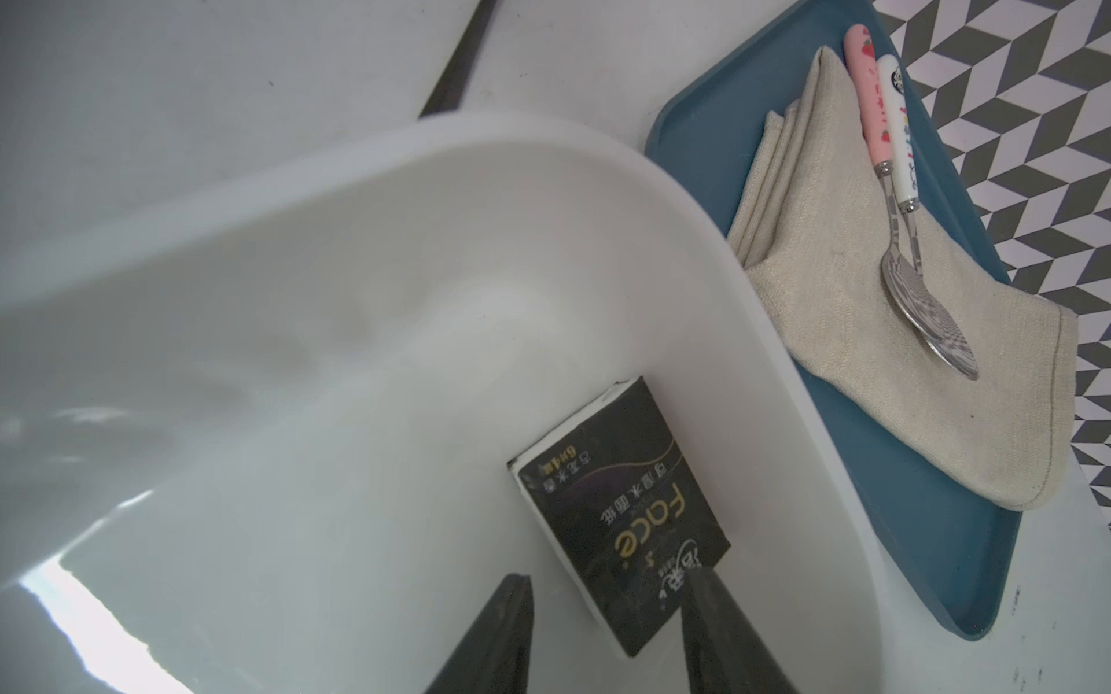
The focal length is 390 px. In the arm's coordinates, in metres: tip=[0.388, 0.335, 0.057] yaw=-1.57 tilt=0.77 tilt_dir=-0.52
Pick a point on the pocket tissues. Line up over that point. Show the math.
Pocket tissues: pixel (620, 510)
Going straight down, the gripper lands at: (563, 568)
Offset right in the picture ~ 0.016 m
Offset up in the picture ~ 0.013 m
Picture right, in the arm's axes = (cos(yaw), sin(yaw)) = (cos(-1.57), sin(-1.57)) = (0.001, -1.000)
Picture up, in the arm's axes = (-sin(yaw), cos(yaw)) = (1.000, 0.001)
Move = offset right * picture right + offset up * picture up = 0.016 * (0.001, -1.000) + 0.013 * (1.000, 0.001) = (0.013, -0.016) m
Target = tip + move = (0.388, 0.335) + (0.013, -0.016) = (0.401, 0.319) m
Length of the move = sqrt(0.013**2 + (-0.016)**2) = 0.021 m
Lined up before the move (within 0.02 m)? 0.021 >= 0.02, so no
